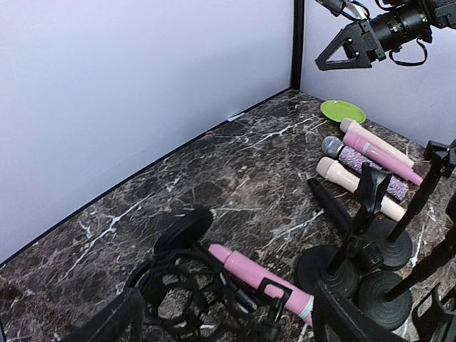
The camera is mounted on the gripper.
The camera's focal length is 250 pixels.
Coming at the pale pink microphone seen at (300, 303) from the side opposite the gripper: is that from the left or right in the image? right
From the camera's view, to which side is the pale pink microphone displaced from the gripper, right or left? right
